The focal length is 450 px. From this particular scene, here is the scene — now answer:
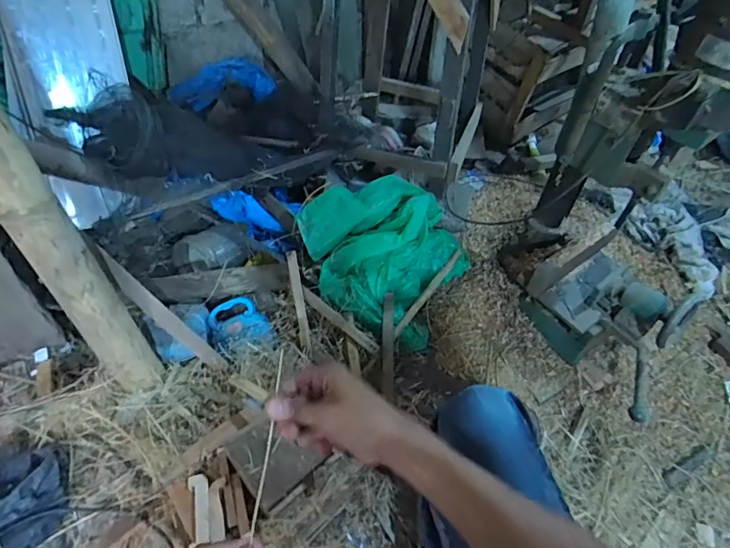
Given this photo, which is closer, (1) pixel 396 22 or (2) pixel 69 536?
(2) pixel 69 536

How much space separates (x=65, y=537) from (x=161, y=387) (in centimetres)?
26.8

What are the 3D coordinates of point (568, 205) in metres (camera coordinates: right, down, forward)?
(0.441, -0.151, 0.971)

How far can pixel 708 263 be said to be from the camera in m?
1.186

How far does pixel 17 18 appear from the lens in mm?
909

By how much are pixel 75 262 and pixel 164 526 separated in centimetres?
46.8

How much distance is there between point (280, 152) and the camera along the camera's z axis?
1.112 metres

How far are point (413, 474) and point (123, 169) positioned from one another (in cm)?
85.1

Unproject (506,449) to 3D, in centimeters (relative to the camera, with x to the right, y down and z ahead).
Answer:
(13.7, 16.8, 45.2)

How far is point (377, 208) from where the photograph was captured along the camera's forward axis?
976 millimetres

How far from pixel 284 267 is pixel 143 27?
2.396ft

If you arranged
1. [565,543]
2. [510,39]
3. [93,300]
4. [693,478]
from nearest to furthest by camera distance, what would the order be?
[565,543] < [93,300] < [693,478] < [510,39]

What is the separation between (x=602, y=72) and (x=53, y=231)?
2.992ft

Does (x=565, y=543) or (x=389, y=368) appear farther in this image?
(x=389, y=368)

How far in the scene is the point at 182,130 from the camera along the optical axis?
100.2 centimetres

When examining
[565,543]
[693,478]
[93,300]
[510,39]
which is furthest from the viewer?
[510,39]

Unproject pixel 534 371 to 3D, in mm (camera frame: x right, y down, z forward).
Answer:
(366, 207, 991)

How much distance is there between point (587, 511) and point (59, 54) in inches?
55.47

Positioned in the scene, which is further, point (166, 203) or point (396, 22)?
point (396, 22)

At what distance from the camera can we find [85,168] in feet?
3.131

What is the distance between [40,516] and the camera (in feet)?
2.648

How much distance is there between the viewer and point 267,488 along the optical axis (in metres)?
0.659

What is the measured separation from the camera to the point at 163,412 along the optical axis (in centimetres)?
88.1
